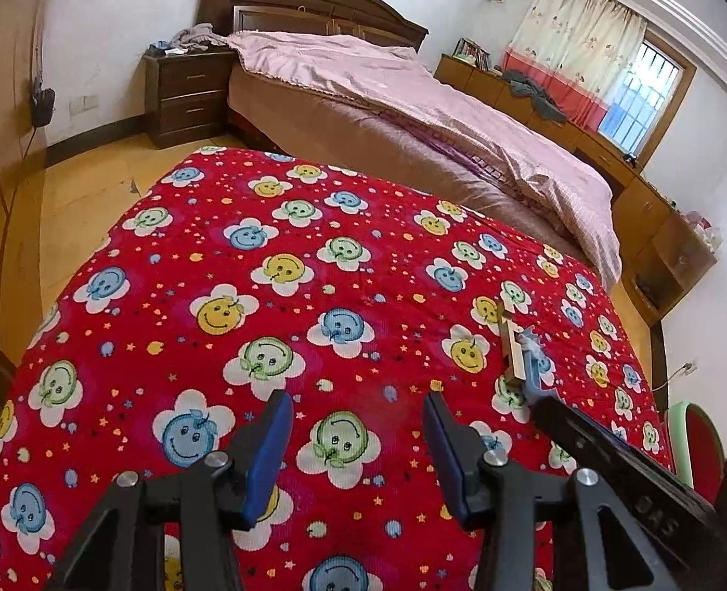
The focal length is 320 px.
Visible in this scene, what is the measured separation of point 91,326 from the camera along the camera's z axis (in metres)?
0.135

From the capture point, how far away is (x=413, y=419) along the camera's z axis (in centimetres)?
16.2

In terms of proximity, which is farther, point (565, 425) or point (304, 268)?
point (304, 268)

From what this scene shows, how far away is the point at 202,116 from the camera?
1.319 metres

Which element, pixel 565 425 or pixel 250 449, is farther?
pixel 565 425

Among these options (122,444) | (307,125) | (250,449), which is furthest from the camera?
(307,125)

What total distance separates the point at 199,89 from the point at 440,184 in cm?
129.5

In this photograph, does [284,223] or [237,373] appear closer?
[237,373]

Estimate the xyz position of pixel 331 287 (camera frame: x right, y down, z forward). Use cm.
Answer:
(-2.1, -0.5, 21.2)

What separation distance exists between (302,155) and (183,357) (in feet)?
3.869

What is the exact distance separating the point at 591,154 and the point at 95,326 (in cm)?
330.1

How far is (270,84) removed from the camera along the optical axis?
43.81 inches

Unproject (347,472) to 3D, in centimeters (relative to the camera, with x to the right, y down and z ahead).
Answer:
(-0.7, 8.3, 13.4)

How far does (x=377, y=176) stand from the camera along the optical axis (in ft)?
3.193

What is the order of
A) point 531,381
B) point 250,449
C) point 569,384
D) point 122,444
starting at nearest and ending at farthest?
point 250,449, point 122,444, point 531,381, point 569,384

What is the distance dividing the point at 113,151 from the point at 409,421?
1895 millimetres

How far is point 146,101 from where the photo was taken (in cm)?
119.3

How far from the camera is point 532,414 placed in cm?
14.6

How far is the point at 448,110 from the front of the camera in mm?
1170

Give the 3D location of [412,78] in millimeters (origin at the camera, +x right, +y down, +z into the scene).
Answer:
(301, -1355, 1643)

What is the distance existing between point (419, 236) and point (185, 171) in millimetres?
234

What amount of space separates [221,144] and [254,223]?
5.019ft

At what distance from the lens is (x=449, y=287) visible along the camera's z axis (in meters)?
0.247
